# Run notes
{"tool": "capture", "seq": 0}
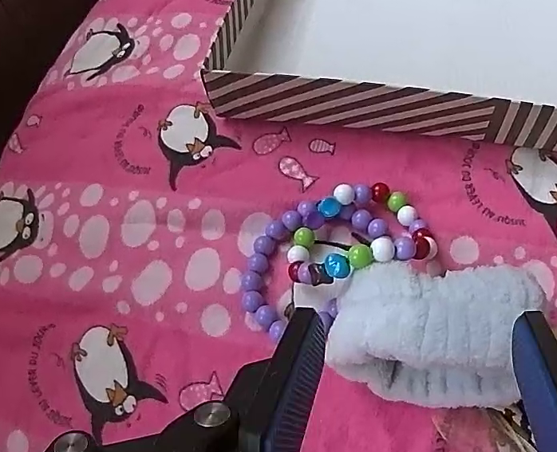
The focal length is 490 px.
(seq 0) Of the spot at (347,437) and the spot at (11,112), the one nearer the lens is the spot at (347,437).
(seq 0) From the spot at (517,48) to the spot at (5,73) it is 46 cm.
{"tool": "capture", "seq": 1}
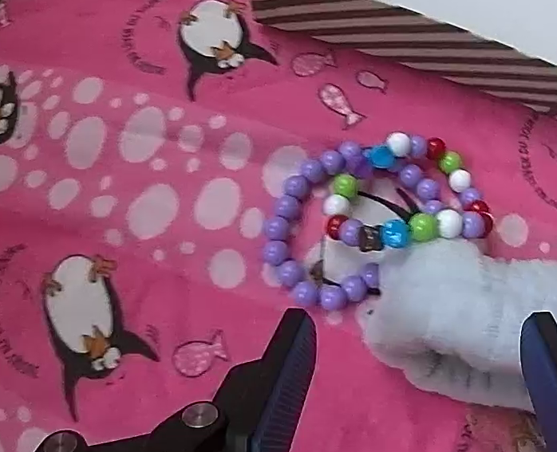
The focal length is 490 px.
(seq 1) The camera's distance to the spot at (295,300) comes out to 18 cm.
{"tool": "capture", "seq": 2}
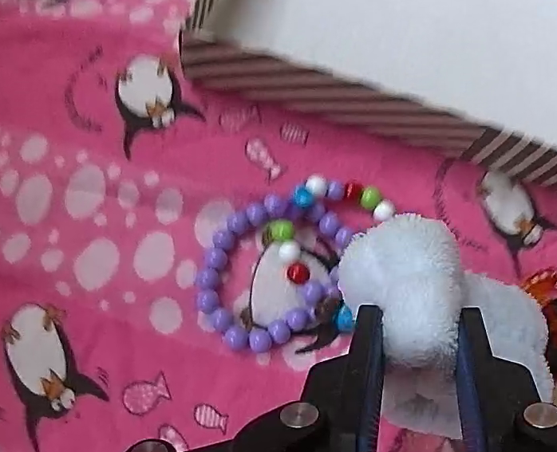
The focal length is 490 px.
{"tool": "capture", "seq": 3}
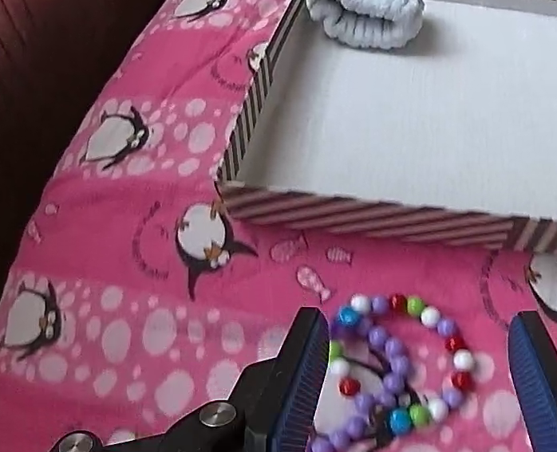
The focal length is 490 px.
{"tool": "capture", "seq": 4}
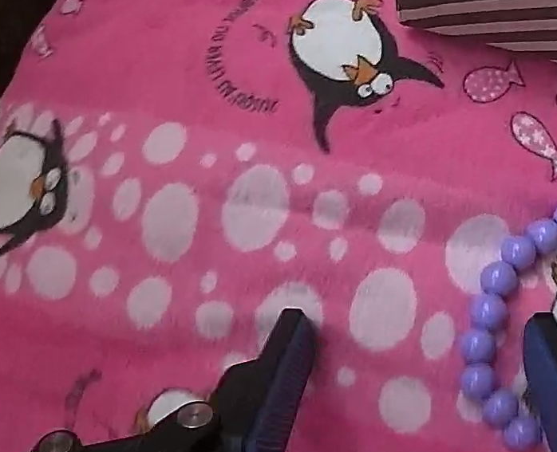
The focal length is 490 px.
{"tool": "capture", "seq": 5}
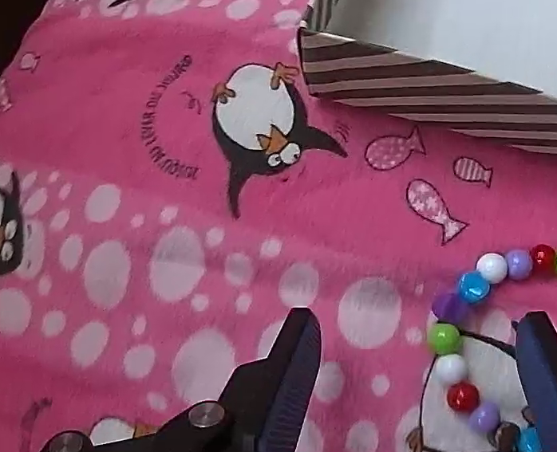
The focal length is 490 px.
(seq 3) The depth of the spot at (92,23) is 52 cm.
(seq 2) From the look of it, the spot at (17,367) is 18 cm from the camera.
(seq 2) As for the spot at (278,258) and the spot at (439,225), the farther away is the spot at (278,258).
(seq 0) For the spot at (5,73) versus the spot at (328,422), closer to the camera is the spot at (328,422).
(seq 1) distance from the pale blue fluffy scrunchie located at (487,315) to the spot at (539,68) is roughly 11 cm
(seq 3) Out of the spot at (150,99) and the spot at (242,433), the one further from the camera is the spot at (150,99).
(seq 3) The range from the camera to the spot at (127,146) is 32 cm.
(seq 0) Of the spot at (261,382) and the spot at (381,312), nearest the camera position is the spot at (261,382).
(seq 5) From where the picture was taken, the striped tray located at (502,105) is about 13 cm away.
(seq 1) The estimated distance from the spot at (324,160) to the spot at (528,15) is 15 cm.
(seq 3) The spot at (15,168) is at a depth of 44 cm.
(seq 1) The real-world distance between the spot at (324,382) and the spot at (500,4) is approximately 21 cm.
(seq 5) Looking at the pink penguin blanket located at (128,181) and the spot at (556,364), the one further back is the pink penguin blanket located at (128,181).
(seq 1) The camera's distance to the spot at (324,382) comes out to 17 cm.
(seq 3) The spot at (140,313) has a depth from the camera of 25 cm.
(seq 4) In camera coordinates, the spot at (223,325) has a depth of 13 cm.
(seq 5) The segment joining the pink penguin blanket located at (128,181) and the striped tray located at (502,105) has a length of 13 cm.
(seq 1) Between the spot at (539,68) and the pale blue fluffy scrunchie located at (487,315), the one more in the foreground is the pale blue fluffy scrunchie located at (487,315).
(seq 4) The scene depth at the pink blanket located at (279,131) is 14 cm.
